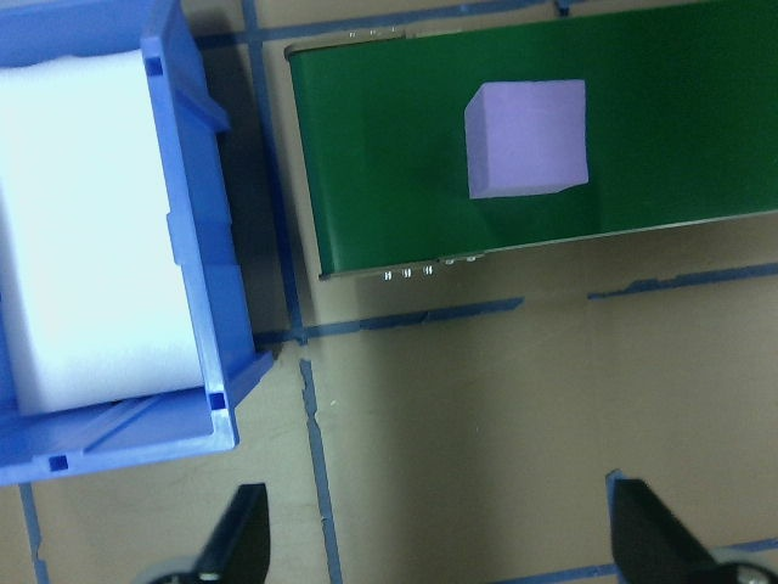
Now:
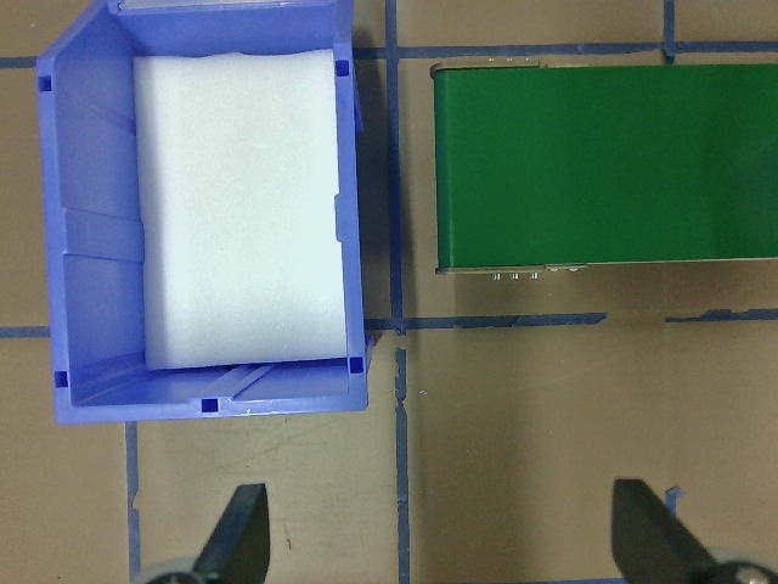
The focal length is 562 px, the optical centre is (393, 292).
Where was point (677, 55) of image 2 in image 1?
[573, 6]
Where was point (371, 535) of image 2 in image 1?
[297, 560]
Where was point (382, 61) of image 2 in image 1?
[243, 47]
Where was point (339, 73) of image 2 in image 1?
[151, 72]
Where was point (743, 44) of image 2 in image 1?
out of view
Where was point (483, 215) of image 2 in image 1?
[361, 210]
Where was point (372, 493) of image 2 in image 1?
[293, 515]
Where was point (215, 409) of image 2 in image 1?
[66, 467]
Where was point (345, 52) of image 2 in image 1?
[155, 48]
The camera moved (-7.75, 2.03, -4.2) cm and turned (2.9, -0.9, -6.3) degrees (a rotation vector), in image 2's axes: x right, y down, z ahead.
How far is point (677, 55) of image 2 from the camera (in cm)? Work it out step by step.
Match in image 1: (573, 6)
Lens distortion: small
With the camera's turn undone = (573, 6) rotated by (-2.9, 0.9, 6.3) degrees = (607, 61)
Shift in x = 607 − 677 = -70 px
Pixels from centre = 607 − 393 = 214 px
Depth = (focal length × move right − pixels from centre × move ahead) ÷ shift = (562 × (-7.75) − 214 × (-4.2)) ÷ (-70) = (-4355.5 − (-898.8)) ÷ (-70) = -3456.7 ÷ (-70) = 49.4 cm
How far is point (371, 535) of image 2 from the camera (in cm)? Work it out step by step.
Match in image 1: (297, 560)
Lens distortion: small
With the camera's turn undone = (297, 560) rotated by (-2.9, 0.9, 6.3) degrees = (273, 583)
Shift in x = 273 − 371 = -98 px
Pixels from centre = 273 − 393 = -120 px
Depth = (focal length × move right − pixels from centre × move ahead) ÷ shift = (562 × (-7.75) − (-120) × (-4.2)) ÷ (-98) = (-4355.5 − 504) ÷ (-98) = -4859.5 ÷ (-98) = 49.6 cm
